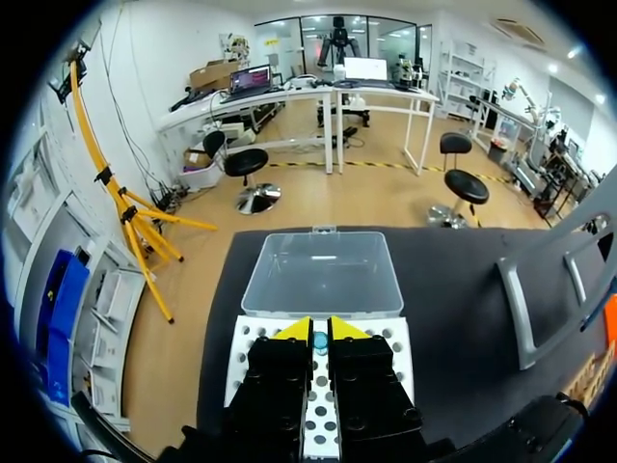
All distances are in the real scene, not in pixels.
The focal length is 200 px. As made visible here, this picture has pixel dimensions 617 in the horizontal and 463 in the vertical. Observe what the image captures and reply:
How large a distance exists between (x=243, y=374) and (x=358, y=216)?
1321mm

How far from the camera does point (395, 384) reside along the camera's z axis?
0.061 metres

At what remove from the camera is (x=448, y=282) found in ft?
0.709

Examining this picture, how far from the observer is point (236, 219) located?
1.429m

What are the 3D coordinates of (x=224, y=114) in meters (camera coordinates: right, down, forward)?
(-1.309, -1.760, 2.210)

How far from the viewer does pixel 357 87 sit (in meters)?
1.109

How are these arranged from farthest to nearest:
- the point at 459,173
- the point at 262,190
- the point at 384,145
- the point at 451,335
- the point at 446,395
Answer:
the point at 384,145 → the point at 262,190 → the point at 459,173 → the point at 451,335 → the point at 446,395

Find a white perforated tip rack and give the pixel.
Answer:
[246,348]

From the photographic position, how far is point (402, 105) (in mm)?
3087

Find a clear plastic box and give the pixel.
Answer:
(320, 275)

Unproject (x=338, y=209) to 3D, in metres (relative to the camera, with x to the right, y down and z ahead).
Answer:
(0.139, -0.222, 1.417)

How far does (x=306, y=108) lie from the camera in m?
3.066

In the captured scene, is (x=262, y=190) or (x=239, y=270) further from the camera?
(x=262, y=190)

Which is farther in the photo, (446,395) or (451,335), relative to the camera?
(451,335)

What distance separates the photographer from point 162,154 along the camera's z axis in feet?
5.049

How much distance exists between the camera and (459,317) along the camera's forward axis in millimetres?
186

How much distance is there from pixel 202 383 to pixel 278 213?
4.383 feet

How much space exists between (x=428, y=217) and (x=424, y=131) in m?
1.849

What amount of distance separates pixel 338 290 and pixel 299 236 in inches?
2.92
